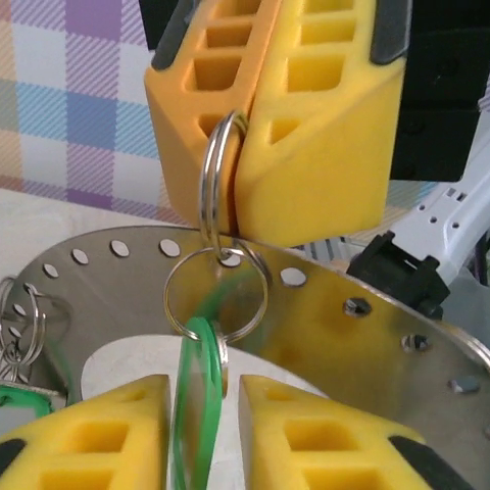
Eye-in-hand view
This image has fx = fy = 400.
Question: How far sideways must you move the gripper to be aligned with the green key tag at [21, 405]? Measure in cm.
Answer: Left by 5.4 centimeters

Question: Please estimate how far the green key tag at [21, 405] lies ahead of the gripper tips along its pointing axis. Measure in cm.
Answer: 1.7 centimeters

